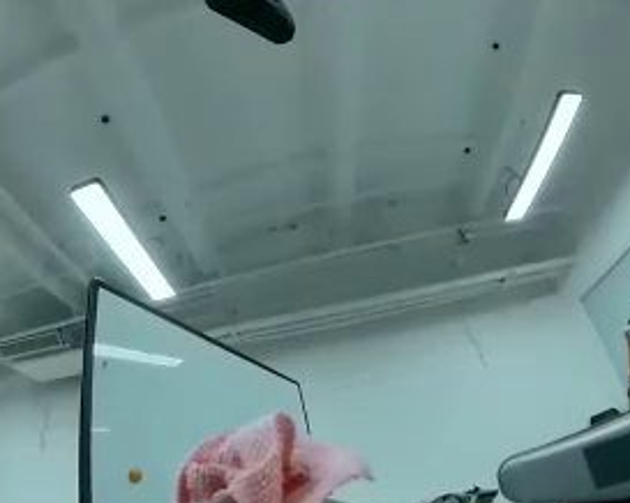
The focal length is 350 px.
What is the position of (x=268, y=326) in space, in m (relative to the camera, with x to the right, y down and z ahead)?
(-0.433, 0.716, 3.244)

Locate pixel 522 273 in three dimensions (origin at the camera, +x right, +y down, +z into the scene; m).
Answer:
(2.182, 0.164, 3.504)

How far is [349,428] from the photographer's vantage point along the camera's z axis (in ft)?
10.052

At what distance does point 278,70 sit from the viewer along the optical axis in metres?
2.412

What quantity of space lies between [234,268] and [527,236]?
11.207 ft

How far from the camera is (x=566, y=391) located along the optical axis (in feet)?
10.653

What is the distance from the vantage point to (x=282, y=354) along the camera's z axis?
11.490ft

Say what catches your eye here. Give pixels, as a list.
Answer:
- crumpled pink cloth (275, 474)

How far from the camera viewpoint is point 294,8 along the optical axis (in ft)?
6.927

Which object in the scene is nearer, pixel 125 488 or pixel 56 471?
pixel 125 488

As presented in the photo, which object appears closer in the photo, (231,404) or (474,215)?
(231,404)

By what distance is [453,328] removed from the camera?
3.670 meters

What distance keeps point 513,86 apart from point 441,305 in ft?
7.476

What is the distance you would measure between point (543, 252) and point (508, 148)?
4.306 feet

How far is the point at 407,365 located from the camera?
3441 mm

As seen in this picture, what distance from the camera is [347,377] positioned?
3365 mm

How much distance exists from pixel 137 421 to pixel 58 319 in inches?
143.33
